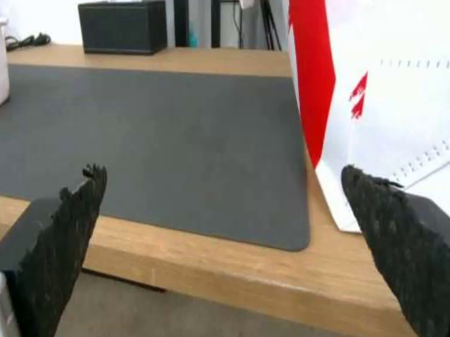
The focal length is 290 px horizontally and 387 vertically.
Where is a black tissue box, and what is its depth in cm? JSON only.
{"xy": [129, 28], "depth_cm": 74.0}
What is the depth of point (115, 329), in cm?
119.9
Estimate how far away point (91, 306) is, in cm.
128.2
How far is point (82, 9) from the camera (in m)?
0.75
